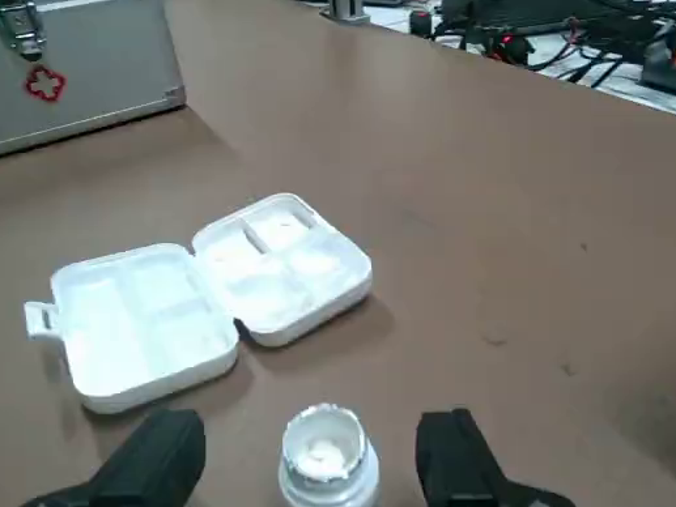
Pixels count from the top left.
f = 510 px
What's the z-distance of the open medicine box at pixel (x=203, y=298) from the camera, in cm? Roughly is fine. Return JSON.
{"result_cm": 27}
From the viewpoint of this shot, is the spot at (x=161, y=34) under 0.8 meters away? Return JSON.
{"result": true}
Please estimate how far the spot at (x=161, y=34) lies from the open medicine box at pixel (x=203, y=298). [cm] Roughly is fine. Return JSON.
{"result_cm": 33}
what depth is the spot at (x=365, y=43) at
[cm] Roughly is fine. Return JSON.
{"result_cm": 68}
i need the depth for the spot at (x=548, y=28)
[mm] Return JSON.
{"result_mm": 677}
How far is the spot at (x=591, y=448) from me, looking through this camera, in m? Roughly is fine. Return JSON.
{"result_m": 0.20}
